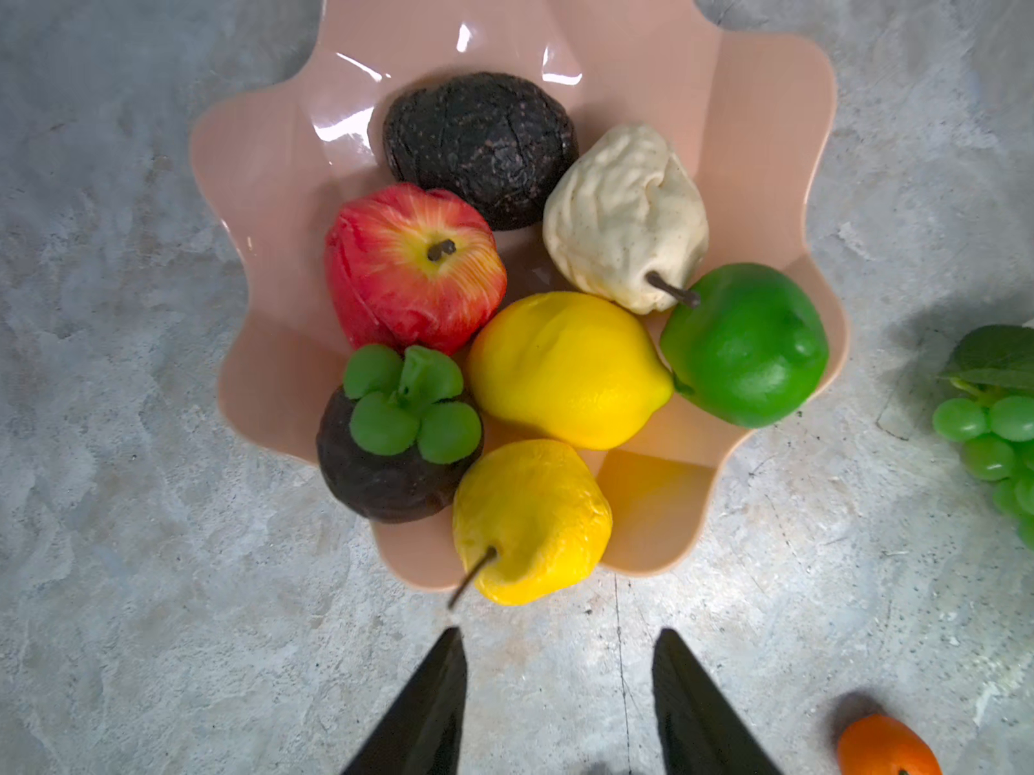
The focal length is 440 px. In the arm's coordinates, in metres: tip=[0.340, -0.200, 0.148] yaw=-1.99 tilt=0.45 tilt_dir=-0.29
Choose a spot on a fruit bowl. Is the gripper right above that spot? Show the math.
Fruit bowl: at (633, 60)
Spot straight below the gripper: (562, 568)
Offset right in the picture ≈ 0.029 m
Offset up in the picture ≈ 0.187 m
Picture right, in the arm's axes = (cos(yaw), sin(yaw)) = (cos(-1.99), sin(-1.99)) = (-0.407, -0.913)
Picture up, in the arm's axes = (-sin(yaw), cos(yaw)) = (0.913, -0.407)
Move = offset right × picture right + offset up × picture up = 0.029 × (-0.407, -0.913) + 0.187 × (0.913, -0.407) = (0.159, -0.103) m
Target = tip + move = (0.340, -0.200) + (0.159, -0.103) = (0.499, -0.303) m
Length of the move = √(0.159² + (-0.103)²) = 0.189 m
Lined up (within 0.02 m)? 0.189 ≥ 0.02, so no
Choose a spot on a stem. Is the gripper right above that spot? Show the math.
Stem: at (685, 297)
Spot straight below the gripper: (562, 568)
Offset right in the picture ≈ 0.037 m
Offset up in the picture ≈ 0.078 m
Picture right, in the arm's axes = (cos(yaw), sin(yaw)) = (cos(-1.99), sin(-1.99)) = (-0.407, -0.913)
Picture up, in the arm's axes = (-sin(yaw), cos(yaw)) = (0.913, -0.407)
Move = offset right × picture right + offset up × picture up = 0.037 × (-0.407, -0.913) + 0.078 × (0.913, -0.407) = (0.056, -0.066) m
Target = tip + move = (0.340, -0.200) + (0.056, -0.066) = (0.396, -0.266) m
Length of the move = √(0.056² + (-0.066)²) = 0.087 m
Lined up (within 0.02 m)? 0.087 ≥ 0.02, so no
